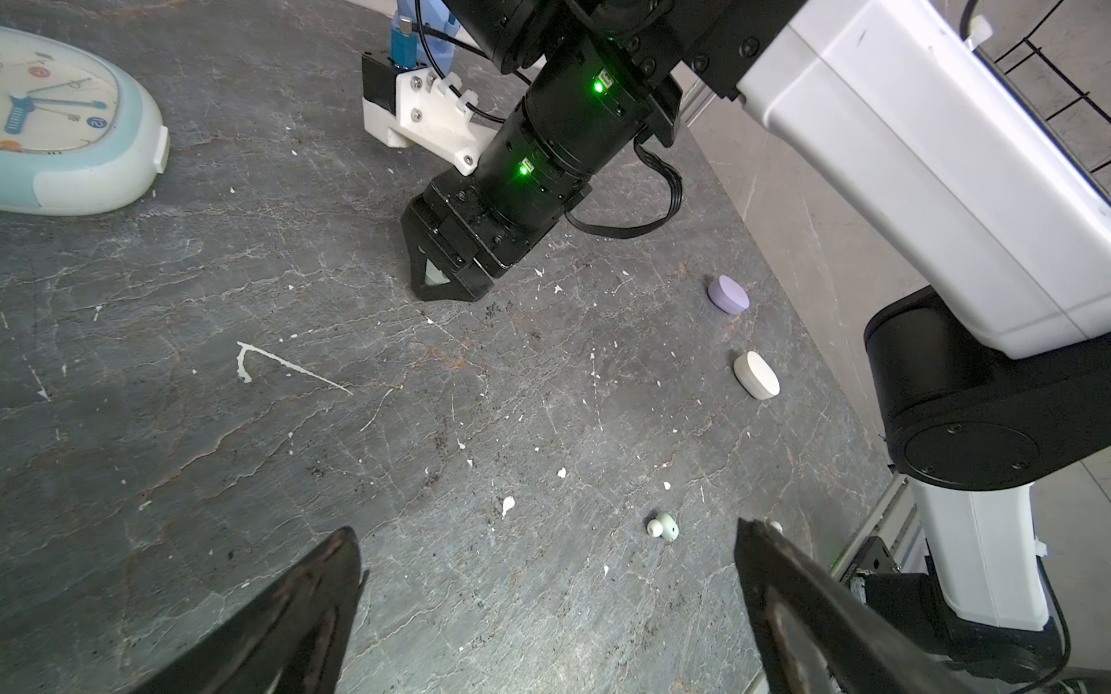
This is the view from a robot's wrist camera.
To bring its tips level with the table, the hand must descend 18.1 cm.
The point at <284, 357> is 0.0 cm above the table.
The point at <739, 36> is 24.8 cm above the table.
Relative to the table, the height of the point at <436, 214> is 7.5 cm.
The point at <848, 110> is 25.6 cm above the table.
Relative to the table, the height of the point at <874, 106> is 26.2 cm.
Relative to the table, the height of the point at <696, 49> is 23.6 cm.
